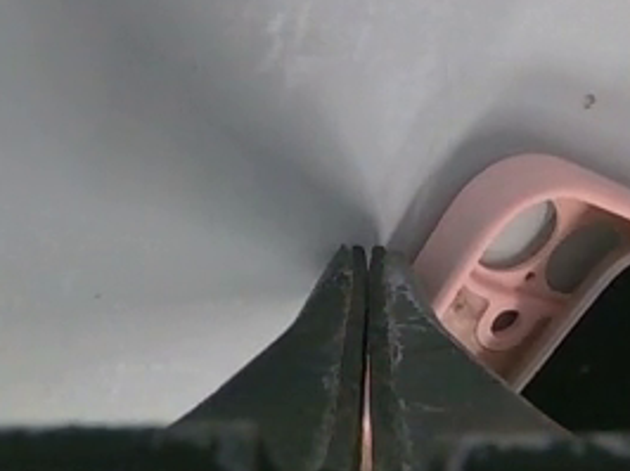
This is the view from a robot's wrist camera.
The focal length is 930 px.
how far between the surface at 131,131 and the surface at 373,133
(1) 3.6 centimeters
(2) 6.3 centimeters
=> (1)
What depth does the camera see the surface at 185,114 at?
(1) 6.8 centimeters
(2) 12.5 centimeters
=> (2)
Please estimate how far the surface at 311,34 lies from the surface at 126,199.
(1) 6.3 centimeters
(2) 1.9 centimeters
(3) 11.5 centimeters
(4) 3.4 centimeters
=> (4)
What's the z-distance of the surface at 373,133 from the camera?
(1) 13.7 centimeters
(2) 7.1 centimeters
(3) 3.6 centimeters
=> (1)
Distance of the surface at 311,34 from the lens?
(1) 12.4 centimeters
(2) 23.4 centimeters
=> (1)
distance camera the surface at 131,131
(1) 12.4 centimeters
(2) 18.6 centimeters
=> (1)
depth of the surface at 444,102
(1) 24.4 centimeters
(2) 13.7 centimeters
(3) 7.8 centimeters
(4) 43.1 centimeters
=> (2)
Distance of the surface at 86,171 relative to the surface at 444,102?
(1) 11.2 centimeters
(2) 5.3 centimeters
=> (2)
